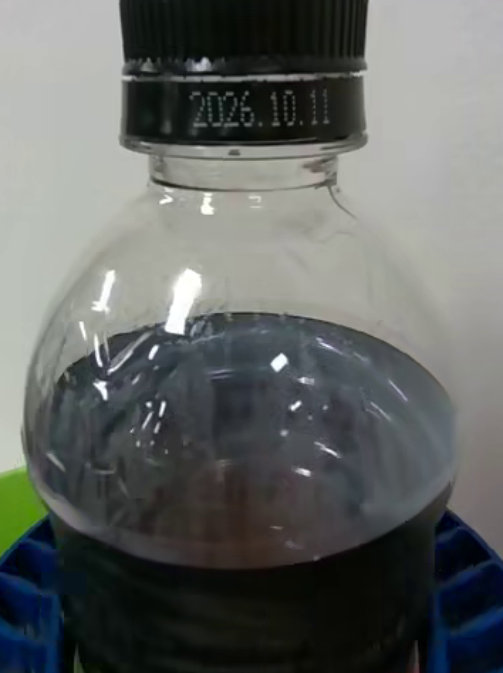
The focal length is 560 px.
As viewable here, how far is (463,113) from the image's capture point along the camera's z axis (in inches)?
10.71

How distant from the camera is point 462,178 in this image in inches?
11.25

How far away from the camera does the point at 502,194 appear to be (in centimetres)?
28.4

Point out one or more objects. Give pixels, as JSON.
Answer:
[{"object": "bottle", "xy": [243, 437]}]

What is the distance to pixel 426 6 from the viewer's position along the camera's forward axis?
258 millimetres
